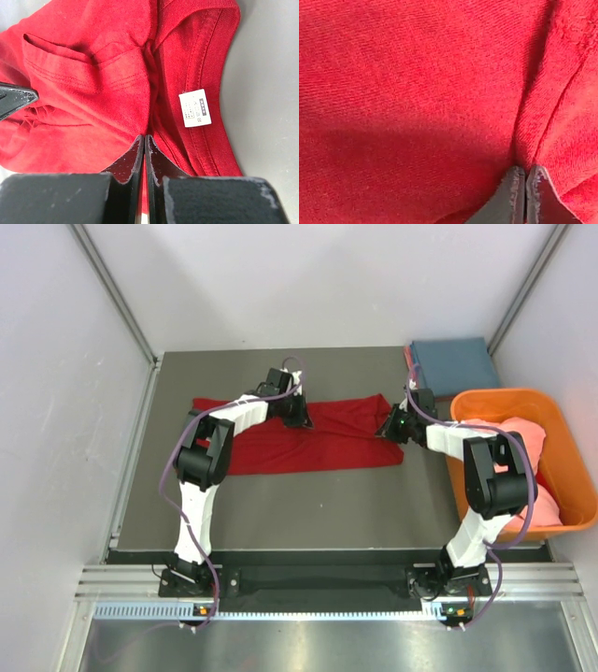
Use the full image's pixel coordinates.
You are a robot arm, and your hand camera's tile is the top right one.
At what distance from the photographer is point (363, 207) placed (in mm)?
128

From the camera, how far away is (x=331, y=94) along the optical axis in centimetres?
11.0

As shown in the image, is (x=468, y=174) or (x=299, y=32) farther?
(x=468, y=174)

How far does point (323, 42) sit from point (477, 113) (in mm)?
46

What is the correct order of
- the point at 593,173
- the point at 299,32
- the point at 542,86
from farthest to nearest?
the point at 593,173 > the point at 542,86 > the point at 299,32

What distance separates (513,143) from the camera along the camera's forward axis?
0.450 ft

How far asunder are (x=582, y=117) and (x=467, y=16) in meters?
0.05

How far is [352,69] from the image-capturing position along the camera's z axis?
4.33 inches

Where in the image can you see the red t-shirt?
(368, 80)

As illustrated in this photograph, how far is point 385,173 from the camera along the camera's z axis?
0.414 ft

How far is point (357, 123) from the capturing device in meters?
0.12

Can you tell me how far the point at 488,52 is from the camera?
0.12 metres

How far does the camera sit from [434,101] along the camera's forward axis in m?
0.12

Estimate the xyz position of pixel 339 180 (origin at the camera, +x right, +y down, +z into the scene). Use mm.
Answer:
(-29, 19, 122)

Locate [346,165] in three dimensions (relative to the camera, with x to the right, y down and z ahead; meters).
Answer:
(-0.027, 0.015, 0.121)

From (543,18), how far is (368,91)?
56 millimetres

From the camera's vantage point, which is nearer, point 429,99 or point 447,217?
point 429,99

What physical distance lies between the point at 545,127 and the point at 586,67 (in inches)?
0.93
